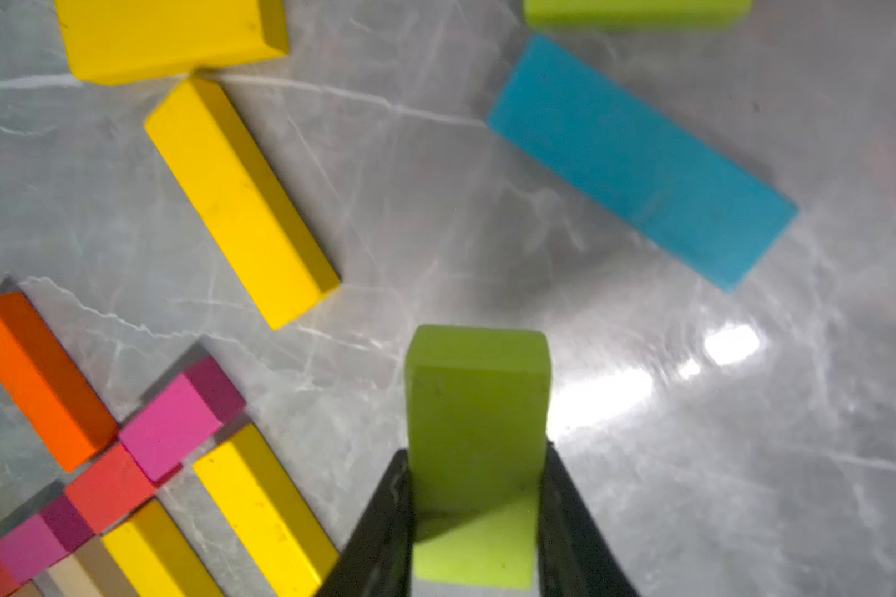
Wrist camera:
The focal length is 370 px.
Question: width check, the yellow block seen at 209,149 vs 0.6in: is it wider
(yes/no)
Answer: yes

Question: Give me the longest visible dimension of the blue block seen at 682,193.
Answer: Maybe 8.7cm.

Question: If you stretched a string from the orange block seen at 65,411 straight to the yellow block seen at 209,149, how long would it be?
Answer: Estimated: 16.2cm.

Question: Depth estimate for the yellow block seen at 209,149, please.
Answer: That's 14.1cm.

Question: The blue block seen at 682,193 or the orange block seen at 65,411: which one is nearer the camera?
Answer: the blue block

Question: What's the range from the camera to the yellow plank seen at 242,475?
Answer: 17.2cm or so.

